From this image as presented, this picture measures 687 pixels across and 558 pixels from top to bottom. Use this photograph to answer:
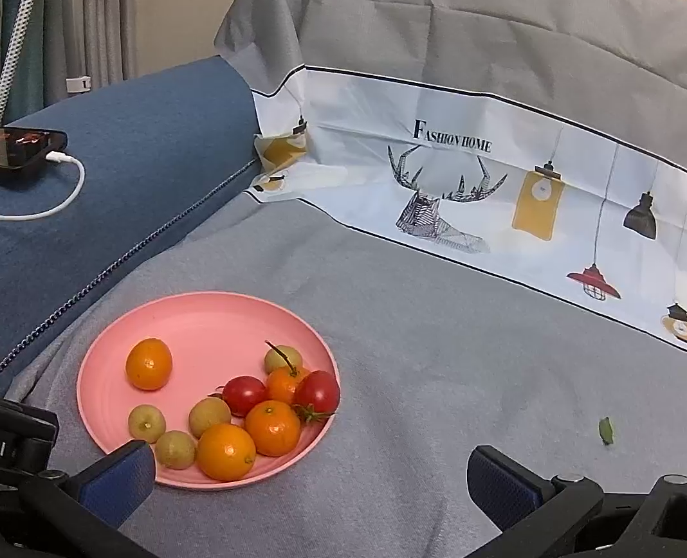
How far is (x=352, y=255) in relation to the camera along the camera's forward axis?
54.8 centimetres

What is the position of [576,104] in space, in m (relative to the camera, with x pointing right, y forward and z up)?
(0.328, 0.596, 0.253)

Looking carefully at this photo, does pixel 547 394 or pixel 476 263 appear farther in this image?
pixel 476 263

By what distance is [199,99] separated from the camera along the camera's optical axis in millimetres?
549

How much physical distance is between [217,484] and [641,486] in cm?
33.7

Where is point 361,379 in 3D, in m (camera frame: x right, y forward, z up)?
(0.015, 0.391, -0.082)

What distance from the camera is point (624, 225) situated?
2.076ft

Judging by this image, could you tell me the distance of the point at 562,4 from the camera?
0.56 meters

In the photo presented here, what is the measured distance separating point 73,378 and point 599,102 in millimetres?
712

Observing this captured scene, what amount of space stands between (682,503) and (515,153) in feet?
2.08

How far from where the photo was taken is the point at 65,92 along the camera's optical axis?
75.7cm

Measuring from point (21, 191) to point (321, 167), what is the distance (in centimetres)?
46.8

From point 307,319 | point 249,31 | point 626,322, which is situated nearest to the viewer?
point 307,319

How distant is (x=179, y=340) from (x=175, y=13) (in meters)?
0.87

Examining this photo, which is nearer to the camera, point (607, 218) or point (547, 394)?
point (547, 394)

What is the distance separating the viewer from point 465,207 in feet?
2.16

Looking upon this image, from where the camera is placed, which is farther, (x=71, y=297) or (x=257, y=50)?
(x=257, y=50)

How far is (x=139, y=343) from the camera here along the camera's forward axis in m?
0.34

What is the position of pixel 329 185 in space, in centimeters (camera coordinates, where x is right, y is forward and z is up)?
(-2.0, 67.7, 13.3)

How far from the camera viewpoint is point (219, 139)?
1.849 feet

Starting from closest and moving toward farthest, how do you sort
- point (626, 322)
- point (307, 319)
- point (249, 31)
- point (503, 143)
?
point (307, 319) < point (626, 322) < point (503, 143) < point (249, 31)

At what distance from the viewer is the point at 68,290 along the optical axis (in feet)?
1.18

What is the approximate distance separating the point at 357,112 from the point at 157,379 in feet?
1.67
